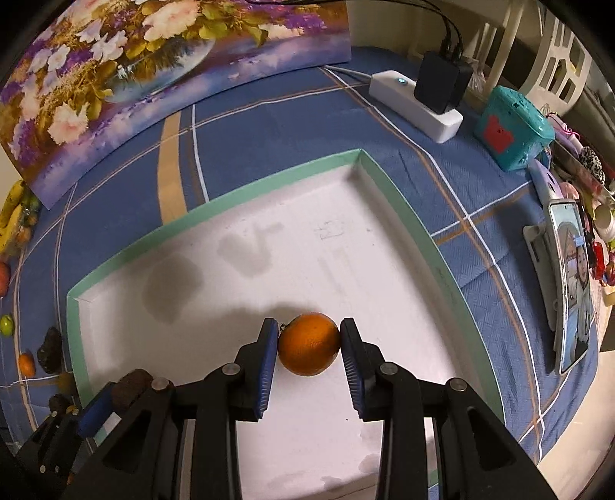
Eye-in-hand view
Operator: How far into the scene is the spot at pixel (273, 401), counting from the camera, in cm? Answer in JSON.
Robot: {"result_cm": 13.0}
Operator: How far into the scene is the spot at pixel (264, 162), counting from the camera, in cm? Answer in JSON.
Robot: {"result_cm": 18.9}
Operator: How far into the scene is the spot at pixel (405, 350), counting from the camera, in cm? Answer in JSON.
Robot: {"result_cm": 13.6}
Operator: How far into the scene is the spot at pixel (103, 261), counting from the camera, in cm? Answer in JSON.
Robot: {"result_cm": 16.7}
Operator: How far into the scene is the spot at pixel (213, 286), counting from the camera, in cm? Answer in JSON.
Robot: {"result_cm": 15.7}
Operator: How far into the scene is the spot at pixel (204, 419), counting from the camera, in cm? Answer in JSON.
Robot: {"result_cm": 5.2}
